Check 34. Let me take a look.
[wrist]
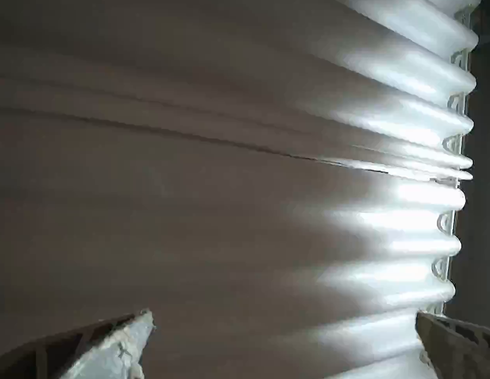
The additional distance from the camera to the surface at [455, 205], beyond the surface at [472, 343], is 164.1 centimetres.
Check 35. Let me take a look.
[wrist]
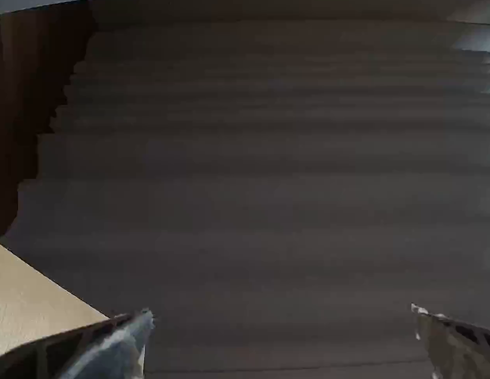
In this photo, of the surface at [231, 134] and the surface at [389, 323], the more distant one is the surface at [231, 134].
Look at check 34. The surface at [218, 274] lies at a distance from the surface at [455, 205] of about 124.8 centimetres.
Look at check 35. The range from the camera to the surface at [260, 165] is 148.6 centimetres.
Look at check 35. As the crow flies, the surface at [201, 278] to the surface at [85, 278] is 38.8 centimetres.
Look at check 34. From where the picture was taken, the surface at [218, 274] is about 114.9 centimetres away.
